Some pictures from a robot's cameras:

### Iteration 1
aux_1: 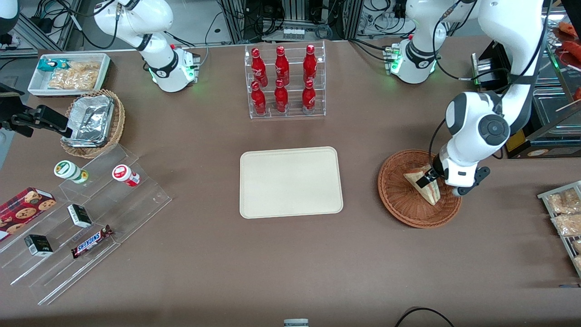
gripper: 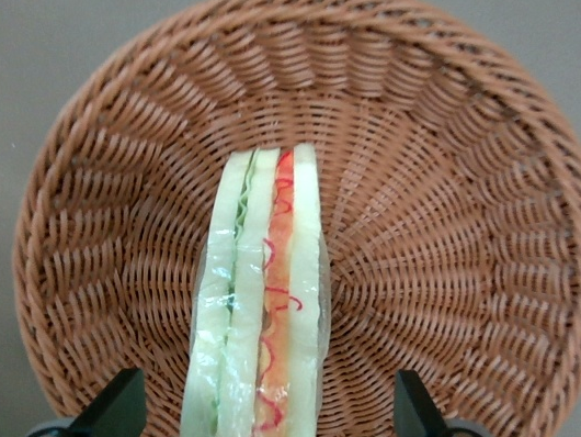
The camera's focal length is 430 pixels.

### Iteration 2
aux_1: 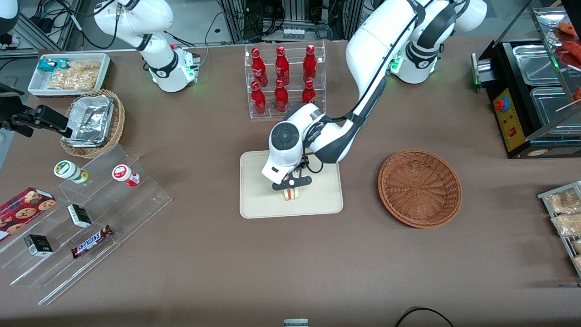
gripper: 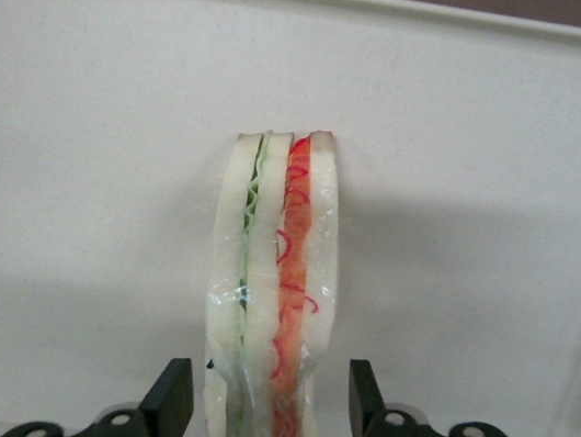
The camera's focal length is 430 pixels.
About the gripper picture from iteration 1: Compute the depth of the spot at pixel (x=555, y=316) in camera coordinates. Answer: 21.0cm
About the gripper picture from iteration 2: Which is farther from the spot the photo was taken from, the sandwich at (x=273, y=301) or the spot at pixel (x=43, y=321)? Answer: the spot at pixel (x=43, y=321)
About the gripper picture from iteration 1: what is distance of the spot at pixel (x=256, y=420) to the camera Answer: 14.6cm
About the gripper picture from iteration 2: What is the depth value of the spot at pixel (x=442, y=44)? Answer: 19.7cm
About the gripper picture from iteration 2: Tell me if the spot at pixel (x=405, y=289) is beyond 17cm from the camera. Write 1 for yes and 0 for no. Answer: 1
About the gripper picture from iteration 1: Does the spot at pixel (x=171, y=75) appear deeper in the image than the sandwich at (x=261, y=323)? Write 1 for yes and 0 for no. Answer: 1
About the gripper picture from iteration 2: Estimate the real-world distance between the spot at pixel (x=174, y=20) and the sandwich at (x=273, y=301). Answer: 13.6cm
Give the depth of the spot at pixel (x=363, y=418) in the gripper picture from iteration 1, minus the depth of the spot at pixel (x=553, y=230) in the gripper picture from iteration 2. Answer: 4.5cm
